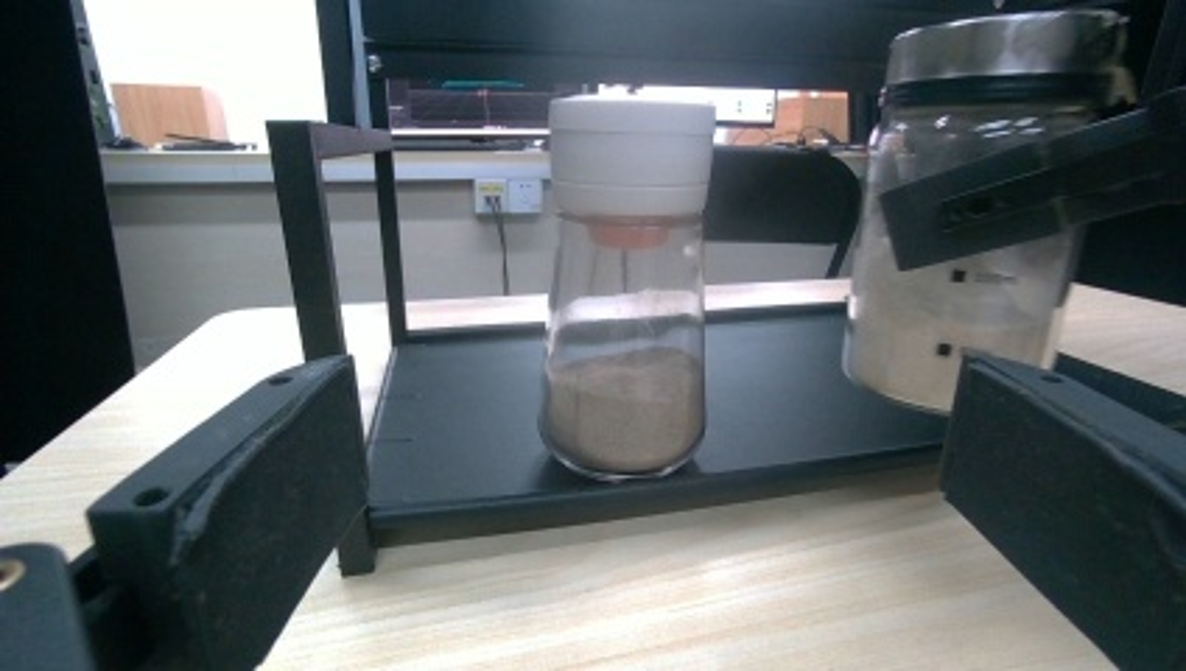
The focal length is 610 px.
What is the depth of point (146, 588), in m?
0.058
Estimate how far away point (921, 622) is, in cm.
20.0
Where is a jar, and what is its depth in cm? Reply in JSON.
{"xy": [630, 146], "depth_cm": 20.0}
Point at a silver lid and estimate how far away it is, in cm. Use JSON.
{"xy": [1039, 43], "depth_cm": 17.5}
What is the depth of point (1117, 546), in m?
0.064
